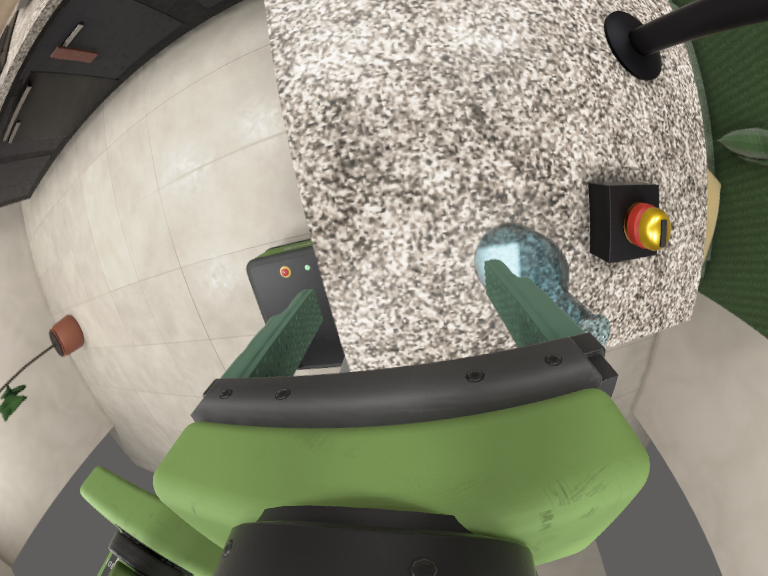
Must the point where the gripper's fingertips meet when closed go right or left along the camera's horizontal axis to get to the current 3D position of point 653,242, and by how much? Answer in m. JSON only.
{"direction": "right", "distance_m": 0.301}

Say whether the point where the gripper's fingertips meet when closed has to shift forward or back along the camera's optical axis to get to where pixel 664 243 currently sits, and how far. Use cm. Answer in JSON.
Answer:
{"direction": "forward", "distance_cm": 3.7}

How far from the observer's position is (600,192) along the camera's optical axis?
28.0 centimetres

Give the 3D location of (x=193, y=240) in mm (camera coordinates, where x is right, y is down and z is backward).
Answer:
(-1076, -268, -1382)

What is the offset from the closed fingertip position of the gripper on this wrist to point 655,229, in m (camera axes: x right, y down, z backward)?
(0.298, -0.069, -0.037)

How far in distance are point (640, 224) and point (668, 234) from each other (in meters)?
0.043

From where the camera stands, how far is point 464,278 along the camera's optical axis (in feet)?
1.214

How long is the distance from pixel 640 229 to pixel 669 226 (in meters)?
0.043

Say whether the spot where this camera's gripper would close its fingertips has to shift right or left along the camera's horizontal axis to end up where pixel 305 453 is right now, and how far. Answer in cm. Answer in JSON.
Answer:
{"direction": "left", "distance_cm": 2.6}

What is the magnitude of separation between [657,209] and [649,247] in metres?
0.047

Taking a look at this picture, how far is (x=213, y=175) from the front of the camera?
4.068ft

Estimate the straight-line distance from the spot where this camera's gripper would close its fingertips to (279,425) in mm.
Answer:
132

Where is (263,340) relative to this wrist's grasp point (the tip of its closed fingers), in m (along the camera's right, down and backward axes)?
(-0.067, 0.022, 0.057)

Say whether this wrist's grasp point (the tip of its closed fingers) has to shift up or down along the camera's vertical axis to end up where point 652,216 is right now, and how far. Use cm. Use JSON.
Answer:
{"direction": "up", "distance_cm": 8.4}

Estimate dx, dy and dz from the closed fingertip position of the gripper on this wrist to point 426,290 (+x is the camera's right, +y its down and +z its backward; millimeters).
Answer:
(46, 1, -195)

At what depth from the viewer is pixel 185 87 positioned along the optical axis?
1.050m

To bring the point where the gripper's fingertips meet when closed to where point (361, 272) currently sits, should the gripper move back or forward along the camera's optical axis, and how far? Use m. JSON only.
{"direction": "forward", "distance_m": 0.193}

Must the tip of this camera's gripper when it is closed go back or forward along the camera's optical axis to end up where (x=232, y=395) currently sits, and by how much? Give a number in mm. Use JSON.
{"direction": "back", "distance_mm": 111}

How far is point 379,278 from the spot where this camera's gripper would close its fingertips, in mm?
195

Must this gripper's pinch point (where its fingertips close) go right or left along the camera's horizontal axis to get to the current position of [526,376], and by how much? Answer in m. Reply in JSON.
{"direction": "right", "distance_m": 0.023}
